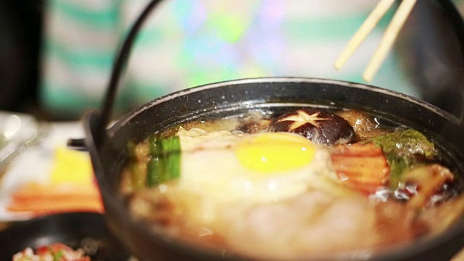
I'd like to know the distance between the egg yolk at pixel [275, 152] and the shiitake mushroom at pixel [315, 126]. 0.031 meters
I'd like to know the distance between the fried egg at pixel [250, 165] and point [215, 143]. 0.027 meters
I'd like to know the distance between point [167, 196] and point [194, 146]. 0.037 meters
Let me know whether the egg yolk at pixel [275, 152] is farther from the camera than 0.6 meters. Nope
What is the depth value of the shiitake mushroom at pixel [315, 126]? 0.402 meters
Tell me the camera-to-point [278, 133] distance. 0.404 meters
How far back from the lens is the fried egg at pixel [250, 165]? 0.381 meters
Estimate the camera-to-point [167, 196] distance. 0.369 meters
